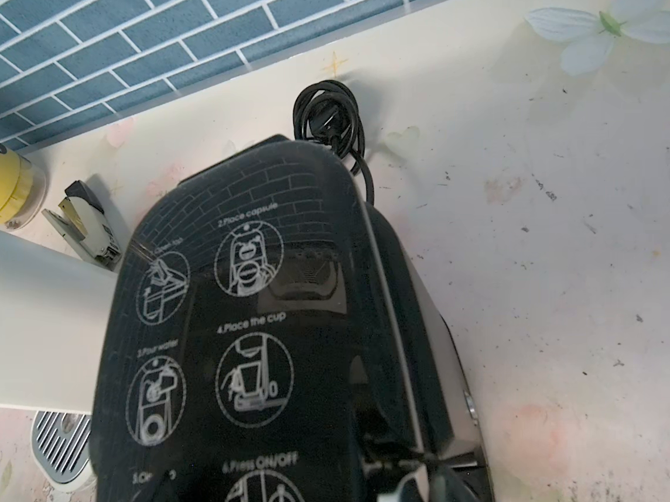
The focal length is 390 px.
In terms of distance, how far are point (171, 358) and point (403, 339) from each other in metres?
0.063

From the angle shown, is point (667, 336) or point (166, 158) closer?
point (667, 336)

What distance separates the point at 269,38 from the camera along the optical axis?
20.32 inches

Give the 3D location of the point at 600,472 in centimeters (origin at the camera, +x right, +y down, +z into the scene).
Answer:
(16.7, 13.2, 26.9)

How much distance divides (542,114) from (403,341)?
333mm

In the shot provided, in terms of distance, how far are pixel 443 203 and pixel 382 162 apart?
72 mm

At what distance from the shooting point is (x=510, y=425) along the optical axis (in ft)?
0.957

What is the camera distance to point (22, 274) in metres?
0.264

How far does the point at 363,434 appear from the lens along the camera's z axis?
8.6 cm

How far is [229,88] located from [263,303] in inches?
18.60

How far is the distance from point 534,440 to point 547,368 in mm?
47

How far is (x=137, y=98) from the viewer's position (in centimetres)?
59.5

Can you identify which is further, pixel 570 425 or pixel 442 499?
pixel 570 425

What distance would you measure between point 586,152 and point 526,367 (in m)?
0.168

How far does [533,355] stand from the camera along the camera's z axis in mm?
303

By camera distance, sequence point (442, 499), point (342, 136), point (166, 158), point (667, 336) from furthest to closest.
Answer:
point (166, 158)
point (342, 136)
point (667, 336)
point (442, 499)

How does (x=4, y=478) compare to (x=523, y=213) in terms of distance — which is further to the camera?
(x=4, y=478)

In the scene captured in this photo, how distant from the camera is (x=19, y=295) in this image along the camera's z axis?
257mm

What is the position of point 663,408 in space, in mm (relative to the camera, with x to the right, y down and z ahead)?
(205, 93, 272)

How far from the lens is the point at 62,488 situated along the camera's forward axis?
361 millimetres

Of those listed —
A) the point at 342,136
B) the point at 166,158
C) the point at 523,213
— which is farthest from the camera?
the point at 166,158

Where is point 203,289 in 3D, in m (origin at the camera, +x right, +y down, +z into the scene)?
(-0.038, 0.011, 0.110)

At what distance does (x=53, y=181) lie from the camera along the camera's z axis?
0.572m
